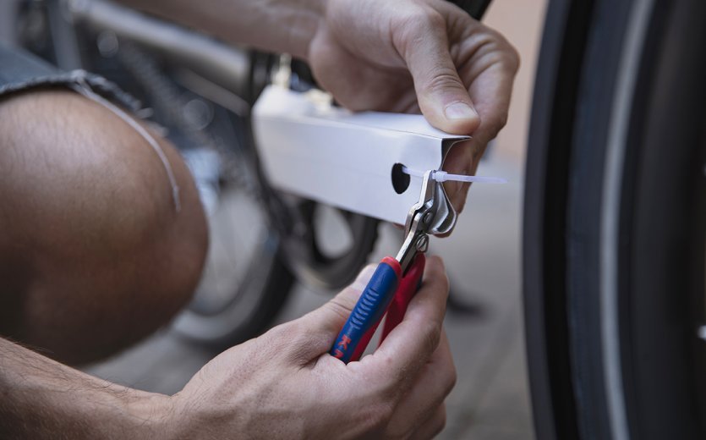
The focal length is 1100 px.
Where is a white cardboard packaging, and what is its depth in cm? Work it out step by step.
Location: (344, 151)
Edges: (254, 131), (439, 168)
Size in the image = sqrt((439 - 254)^2 + (168 - 131)^2) = 189 px
Physical size: about 13.1 cm
Depth = focal length * physical size / size in the image = 1100 * 13.1 / 189 = 76.2 cm
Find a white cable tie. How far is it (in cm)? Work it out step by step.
Location: (455, 177)
Edges: (402, 171), (506, 182)
Size in the image = sqrt((506 - 402)^2 + (182 - 171)^2) = 105 px
Physical size: about 6.1 cm
Depth = focal length * physical size / size in the image = 1100 * 6.1 / 105 = 63.9 cm
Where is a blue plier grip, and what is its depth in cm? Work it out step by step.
Location: (368, 308)
Edges: (338, 358), (396, 261)
Size in the image = sqrt((396 - 338)^2 + (358 - 261)^2) = 113 px
Physical size: about 6.4 cm
Depth = focal length * physical size / size in the image = 1100 * 6.4 / 113 = 62.3 cm
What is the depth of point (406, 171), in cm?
67.3
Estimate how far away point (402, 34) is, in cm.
71.9
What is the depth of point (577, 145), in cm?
75.2
